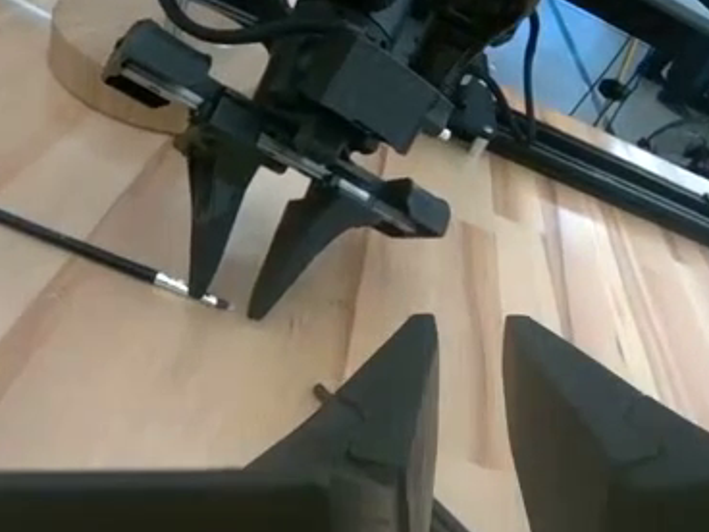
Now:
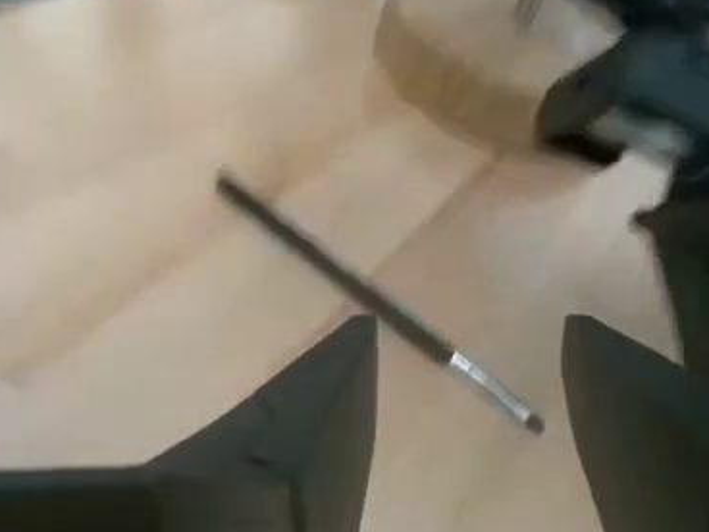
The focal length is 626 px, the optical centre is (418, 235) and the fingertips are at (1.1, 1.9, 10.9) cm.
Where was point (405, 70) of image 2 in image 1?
[80, 84]
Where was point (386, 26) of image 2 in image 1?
[55, 50]
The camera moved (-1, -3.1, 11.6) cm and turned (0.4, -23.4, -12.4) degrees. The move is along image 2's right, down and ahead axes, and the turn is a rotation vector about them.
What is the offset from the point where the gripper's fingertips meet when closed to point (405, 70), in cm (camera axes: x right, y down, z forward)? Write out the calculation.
Same point in image 1: (80, 84)
Lens distortion: small
With the camera's turn undone = (80, 84) rotated by (-0.4, 23.4, 12.4) degrees = (396, 69)
Disparity in x = 396 − 405 = -9 px, too small to triangulate
Depth by eye ≈ 29.4 cm
Right of the camera = (x − centre x) × depth / focal length = (405 − 418) × 29.4 / 626 = -0.6 cm
Down from the camera = (y − centre y) × depth / focal length = (70 − 235) × 29.4 / 626 = -7.7 cm
Offset = (right, down, depth) − fingertips = (-0.6, -7.7, 29.4) − (1.1, 1.9, 10.9) = (-1.7, -9.6, 18.5) cm
Between the fingers? no
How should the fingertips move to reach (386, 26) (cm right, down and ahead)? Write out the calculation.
Same point in image 1: (55, 50)
Lens distortion: small, but the parallax is too slight for a reliable depth
Depth by eye ≈ 30.4 cm
Right of the camera = (x − centre x) × depth / focal length = (386 − 418) × 30.4 / 626 = -1.6 cm
Down from the camera = (y − centre y) × depth / focal length = (26 − 235) × 30.4 / 626 = -10.1 cm
Offset = (right, down, depth) − fingertips = (-1.6, -10.1, 30.4) − (1.1, 1.9, 10.9) = (-2.7, -12.0, 19.5) cm
Between the fingers? no
